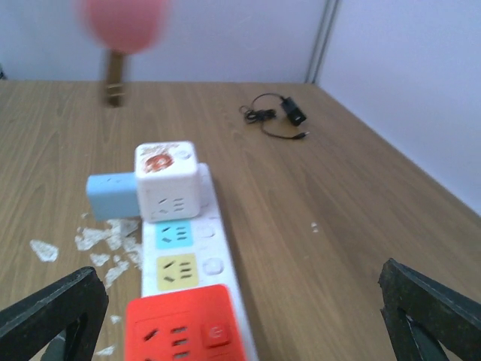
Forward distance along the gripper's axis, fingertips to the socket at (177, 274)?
~4.5 in

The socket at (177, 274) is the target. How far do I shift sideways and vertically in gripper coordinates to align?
2.1 in to the left, 4.2 in down

